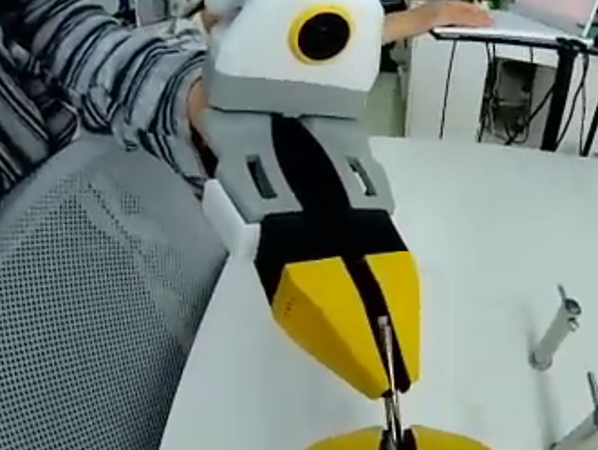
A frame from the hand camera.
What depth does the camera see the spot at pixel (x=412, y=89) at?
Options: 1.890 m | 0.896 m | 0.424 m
1.890 m

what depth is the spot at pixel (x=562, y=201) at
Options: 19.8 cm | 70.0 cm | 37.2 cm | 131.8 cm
37.2 cm

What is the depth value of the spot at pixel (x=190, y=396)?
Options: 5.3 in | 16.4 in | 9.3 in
9.3 in

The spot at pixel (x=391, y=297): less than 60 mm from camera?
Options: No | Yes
No

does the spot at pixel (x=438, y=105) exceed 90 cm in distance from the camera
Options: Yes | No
Yes

